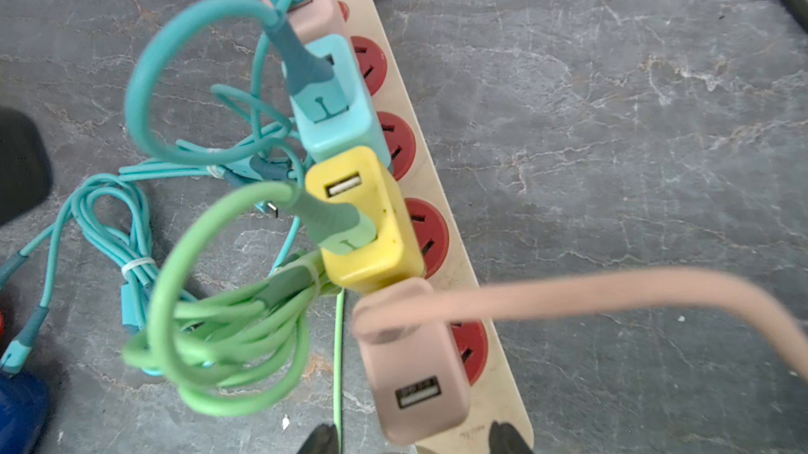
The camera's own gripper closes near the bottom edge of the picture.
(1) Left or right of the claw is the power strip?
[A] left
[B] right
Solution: B
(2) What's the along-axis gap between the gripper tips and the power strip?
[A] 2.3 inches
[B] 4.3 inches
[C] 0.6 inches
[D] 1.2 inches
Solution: D
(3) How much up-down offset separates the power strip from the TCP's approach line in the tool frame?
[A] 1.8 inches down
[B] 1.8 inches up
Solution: A
